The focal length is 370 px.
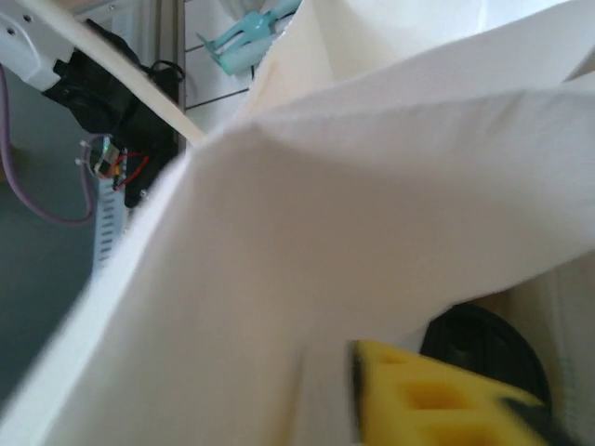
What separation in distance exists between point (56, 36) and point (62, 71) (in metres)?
0.03

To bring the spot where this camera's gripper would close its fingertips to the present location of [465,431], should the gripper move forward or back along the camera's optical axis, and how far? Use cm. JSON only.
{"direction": "back", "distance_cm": 3.6}

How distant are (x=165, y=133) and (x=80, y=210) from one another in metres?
0.16

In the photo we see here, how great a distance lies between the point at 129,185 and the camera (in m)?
0.45

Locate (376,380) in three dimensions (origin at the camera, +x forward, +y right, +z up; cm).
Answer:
(7.5, 1.6, -3.2)

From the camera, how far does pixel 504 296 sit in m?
0.29

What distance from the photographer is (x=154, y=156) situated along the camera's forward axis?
45.0cm

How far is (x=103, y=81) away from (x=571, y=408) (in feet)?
1.59

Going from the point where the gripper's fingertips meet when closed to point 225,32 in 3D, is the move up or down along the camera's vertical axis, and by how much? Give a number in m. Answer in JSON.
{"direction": "up", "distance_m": 0.304}

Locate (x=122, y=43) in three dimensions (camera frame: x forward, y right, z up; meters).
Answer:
(0.373, -0.179, 0.188)

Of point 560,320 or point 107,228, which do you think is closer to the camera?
point 560,320

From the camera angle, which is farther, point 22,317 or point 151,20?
point 151,20

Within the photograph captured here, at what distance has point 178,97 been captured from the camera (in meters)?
0.48

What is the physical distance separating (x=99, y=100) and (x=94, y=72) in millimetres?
26

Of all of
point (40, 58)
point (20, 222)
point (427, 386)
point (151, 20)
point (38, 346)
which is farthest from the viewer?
point (151, 20)

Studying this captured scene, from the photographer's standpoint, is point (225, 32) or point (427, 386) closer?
point (427, 386)

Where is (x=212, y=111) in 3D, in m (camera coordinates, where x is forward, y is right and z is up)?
(0.462, -0.107, 0.145)

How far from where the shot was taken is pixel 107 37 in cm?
36.0

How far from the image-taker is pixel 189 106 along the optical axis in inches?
18.82

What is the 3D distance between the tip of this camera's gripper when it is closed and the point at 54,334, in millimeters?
454

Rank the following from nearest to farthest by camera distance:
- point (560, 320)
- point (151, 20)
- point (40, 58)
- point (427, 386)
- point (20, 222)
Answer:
point (427, 386), point (560, 320), point (40, 58), point (20, 222), point (151, 20)

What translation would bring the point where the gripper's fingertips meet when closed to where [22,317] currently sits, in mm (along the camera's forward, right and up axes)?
(355, -340, -77)

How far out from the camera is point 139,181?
446mm

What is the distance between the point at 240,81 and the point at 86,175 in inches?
9.72

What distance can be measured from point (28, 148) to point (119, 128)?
254 mm

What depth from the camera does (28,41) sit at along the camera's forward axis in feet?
1.00

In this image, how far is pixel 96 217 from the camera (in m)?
0.47
